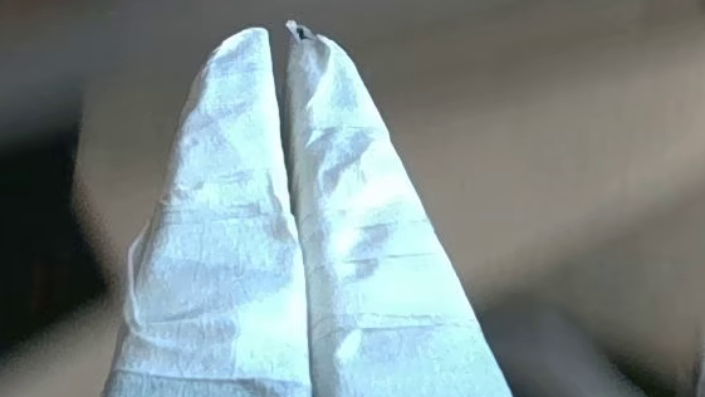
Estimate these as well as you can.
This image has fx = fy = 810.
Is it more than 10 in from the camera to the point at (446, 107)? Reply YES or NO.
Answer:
YES
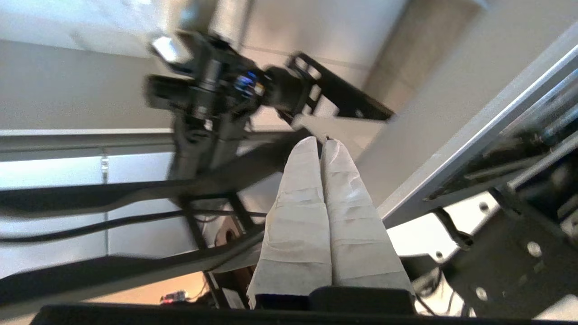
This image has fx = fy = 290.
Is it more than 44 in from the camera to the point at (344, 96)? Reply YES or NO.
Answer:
NO
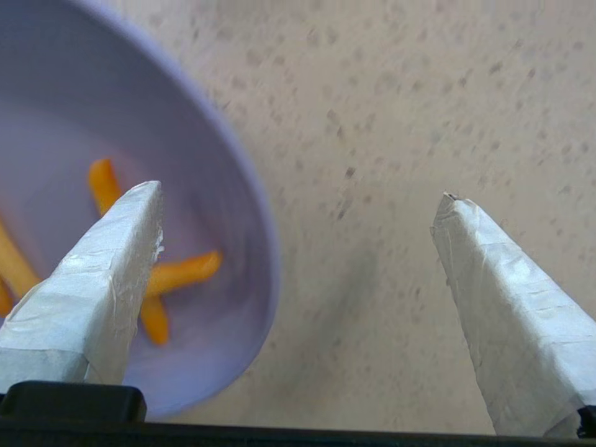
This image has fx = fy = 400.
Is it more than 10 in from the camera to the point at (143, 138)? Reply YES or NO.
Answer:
NO
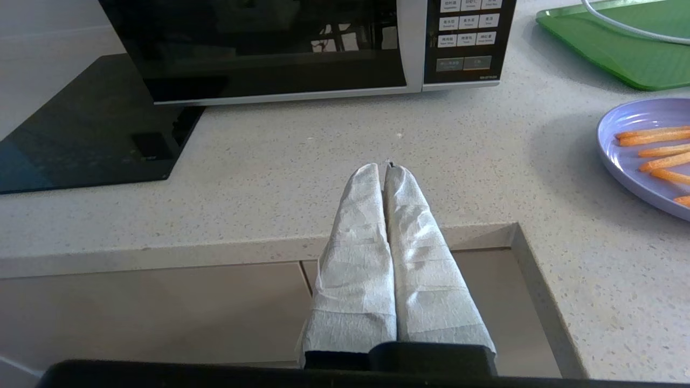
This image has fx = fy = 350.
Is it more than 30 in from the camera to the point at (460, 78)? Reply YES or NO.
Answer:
NO
